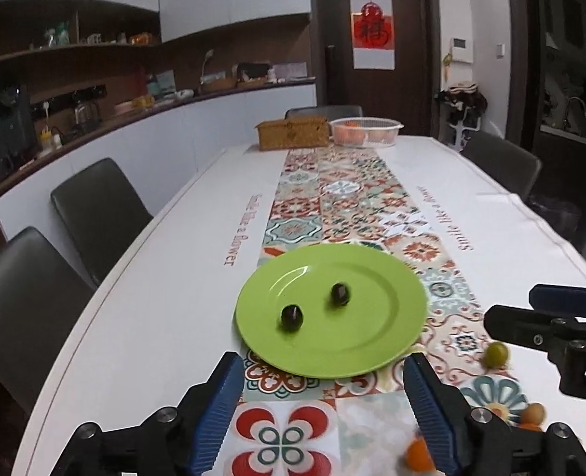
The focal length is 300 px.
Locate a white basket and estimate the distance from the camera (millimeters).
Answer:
[392, 136], 965 millimeters

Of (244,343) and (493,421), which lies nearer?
(493,421)

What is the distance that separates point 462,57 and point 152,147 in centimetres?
225.5

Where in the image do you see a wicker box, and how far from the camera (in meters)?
[293, 132], 1.018 meters

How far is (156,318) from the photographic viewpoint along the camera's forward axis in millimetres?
363

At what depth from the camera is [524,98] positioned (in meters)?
1.306

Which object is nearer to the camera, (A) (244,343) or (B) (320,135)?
(A) (244,343)

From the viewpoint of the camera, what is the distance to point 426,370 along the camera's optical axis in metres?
0.093

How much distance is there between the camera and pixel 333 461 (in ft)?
0.611

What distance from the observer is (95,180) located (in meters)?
0.925

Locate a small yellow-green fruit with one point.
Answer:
[495, 353]

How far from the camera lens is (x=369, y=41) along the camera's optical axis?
6.387 feet

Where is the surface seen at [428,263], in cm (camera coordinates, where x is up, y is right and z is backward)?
(-3.3, 19.3, -39.4)

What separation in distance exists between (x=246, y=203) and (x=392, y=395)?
509 millimetres

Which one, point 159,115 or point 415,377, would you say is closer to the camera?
point 415,377

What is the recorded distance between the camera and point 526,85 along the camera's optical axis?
1259 millimetres

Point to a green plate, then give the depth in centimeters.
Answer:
[375,333], 29.2 centimeters

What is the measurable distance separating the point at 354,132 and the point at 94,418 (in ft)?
3.281

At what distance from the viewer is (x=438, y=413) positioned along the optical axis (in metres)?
0.071

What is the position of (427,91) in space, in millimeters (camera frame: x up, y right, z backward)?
(1260, 1058, -2066)

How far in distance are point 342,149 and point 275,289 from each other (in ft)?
2.398
